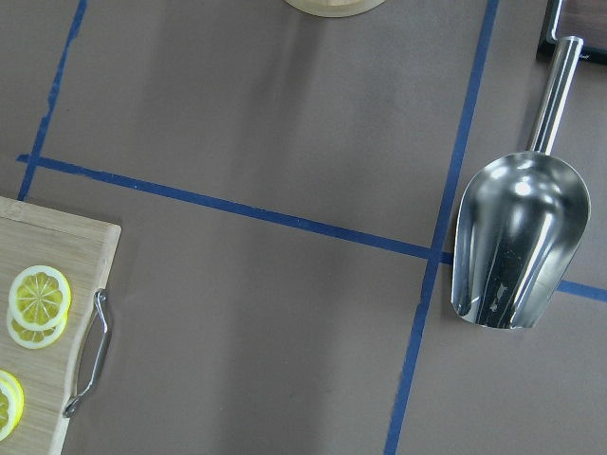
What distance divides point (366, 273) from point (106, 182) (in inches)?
10.43

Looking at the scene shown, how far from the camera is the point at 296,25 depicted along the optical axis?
426mm

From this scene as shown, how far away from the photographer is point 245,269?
40.4cm

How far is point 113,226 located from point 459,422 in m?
0.355

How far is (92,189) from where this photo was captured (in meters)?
0.428

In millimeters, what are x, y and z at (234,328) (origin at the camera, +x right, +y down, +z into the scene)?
(-64, 93, 400)

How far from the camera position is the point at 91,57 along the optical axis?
0.444 meters

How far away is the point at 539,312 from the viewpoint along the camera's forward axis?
0.356 meters

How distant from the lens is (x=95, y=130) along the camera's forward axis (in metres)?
0.435

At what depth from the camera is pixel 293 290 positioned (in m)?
0.398

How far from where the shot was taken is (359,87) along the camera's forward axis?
1.354ft

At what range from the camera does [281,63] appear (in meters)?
0.423

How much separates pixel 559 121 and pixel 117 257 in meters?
0.410

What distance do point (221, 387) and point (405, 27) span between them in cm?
37.5

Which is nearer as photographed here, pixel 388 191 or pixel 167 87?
pixel 388 191

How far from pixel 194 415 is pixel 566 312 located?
33.7cm

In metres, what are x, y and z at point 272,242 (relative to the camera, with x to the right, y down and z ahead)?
(-0.030, 0.015, 0.405)

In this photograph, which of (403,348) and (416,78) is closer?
(403,348)

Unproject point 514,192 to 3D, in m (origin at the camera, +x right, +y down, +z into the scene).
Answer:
(0.167, -0.027, 0.350)

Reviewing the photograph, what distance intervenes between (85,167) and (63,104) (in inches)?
2.81
